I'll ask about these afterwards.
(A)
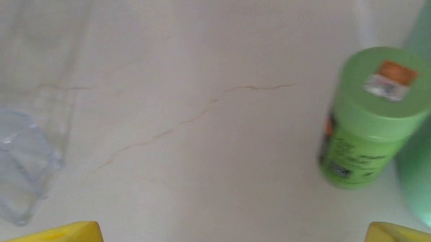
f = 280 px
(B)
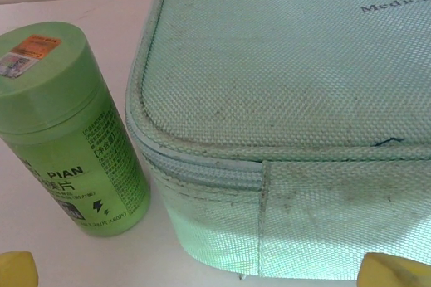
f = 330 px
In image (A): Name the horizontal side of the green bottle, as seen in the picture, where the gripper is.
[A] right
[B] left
B
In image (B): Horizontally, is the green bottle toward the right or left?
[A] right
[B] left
B
